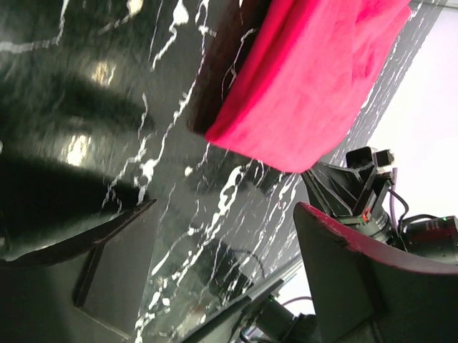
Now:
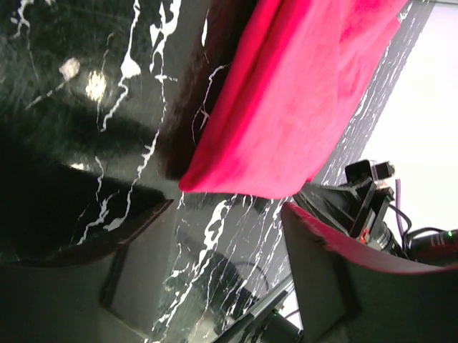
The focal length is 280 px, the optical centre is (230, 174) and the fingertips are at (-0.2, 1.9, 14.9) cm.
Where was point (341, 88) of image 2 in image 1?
[355, 69]
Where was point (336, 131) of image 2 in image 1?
[350, 112]
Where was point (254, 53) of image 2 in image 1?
[282, 17]
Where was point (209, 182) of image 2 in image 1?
[232, 136]
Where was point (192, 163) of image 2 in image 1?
[218, 117]
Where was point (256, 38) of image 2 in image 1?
[285, 3]
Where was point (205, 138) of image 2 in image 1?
[232, 95]
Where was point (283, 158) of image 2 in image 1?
[297, 128]
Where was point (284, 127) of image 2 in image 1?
[301, 96]
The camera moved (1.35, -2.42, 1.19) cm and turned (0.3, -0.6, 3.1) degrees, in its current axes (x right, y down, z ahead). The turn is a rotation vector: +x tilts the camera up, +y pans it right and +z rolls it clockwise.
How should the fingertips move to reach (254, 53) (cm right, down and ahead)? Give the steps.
In image 1: (282, 17)
Lens distortion: small
Without the rotation = (282, 17) rotated by (-0.3, 0.6, -3.1) degrees = (276, 16)
Parallax in y = 16 − 53 = -37 px
Pixels from centre = 16 − 174 = -158 px
Depth = (focal length × move down − pixels from centre × move ahead) ÷ parallax = (280 × (-2.42) − (-158) × 1.19) ÷ (-37) = (-677.6 − (-188.02)) ÷ (-37) = -489.58 ÷ (-37) = 13.2 cm
Right of the camera = (x − centre x) × depth ÷ focal length = (254 − 230) × 13.2 ÷ 280 = 1.1 cm
Down from the camera = (y − centre y) × depth ÷ focal length = (53 − 174) × 13.2 ÷ 280 = -5.7 cm
Offset = (right, down, depth) − fingertips = (1.1, -5.7, 13.2) − (-0.2, 1.9, 14.9) = (1.3, -7.6, -1.7) cm
Is that point where the fingertips would close? no
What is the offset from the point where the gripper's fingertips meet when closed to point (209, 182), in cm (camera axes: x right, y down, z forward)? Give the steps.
In image 1: (232, 136)
Lens distortion: small
Without the rotation = (232, 136) rotated by (-0.3, 0.6, -3.1) degrees = (233, 137)
Parallax in y = 137 − 182 = -45 px
Pixels from centre = 137 − 174 = -37 px
Depth = (focal length × move down − pixels from centre × move ahead) ÷ parallax = (280 × (-2.42) − (-37) × 1.19) ÷ (-45) = (-677.6 − (-44.03)) ÷ (-45) = -633.57 ÷ (-45) = 14.1 cm
Right of the camera = (x − centre x) × depth ÷ focal length = (209 − 230) × 14.1 ÷ 280 = -1.1 cm
Down from the camera = (y − centre y) × depth ÷ focal length = (182 − 174) × 14.1 ÷ 280 = 0.4 cm
Offset = (right, down, depth) − fingertips = (-1.1, 0.4, 14.1) − (-0.2, 1.9, 14.9) = (-0.9, -1.5, -0.8) cm
Is that point where the fingertips would close? maybe
